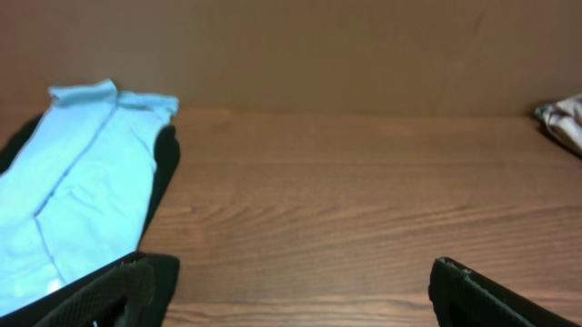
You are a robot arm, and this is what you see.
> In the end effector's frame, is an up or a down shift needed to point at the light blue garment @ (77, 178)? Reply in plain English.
For pointing at the light blue garment @ (77, 178), the required vertical shift in the gripper's own frame is down.
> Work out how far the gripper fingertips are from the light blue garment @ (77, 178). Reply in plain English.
From the fingertips, the distance to the light blue garment @ (77, 178) comes to 39.1 cm.
